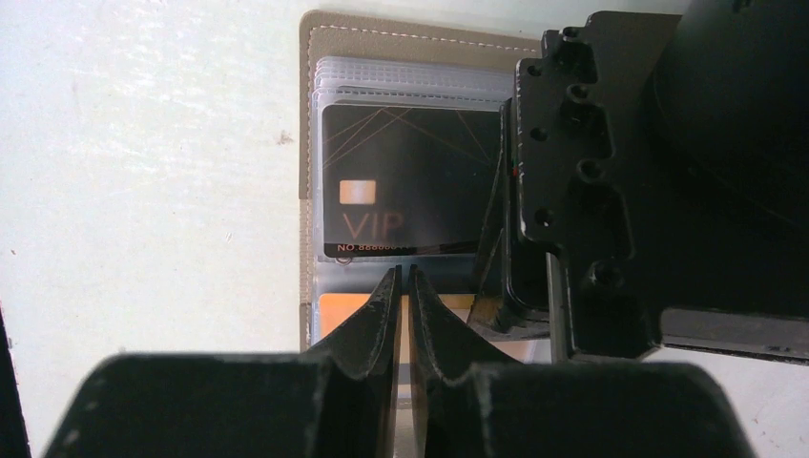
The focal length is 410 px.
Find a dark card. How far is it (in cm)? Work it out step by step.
Position in the image: (408, 156)
Edge pixels: (409, 254), (411, 108)
Apparent size = sqrt((411 - 409)^2 + (254 - 108)^2) = 146 px
Physical size: about 4.8 cm
Depth = focal length * physical size / apparent size = 410 * 4.8 / 146 = 13.5 cm
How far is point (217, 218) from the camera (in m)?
0.141
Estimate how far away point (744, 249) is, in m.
0.062
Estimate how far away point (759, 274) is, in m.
0.060
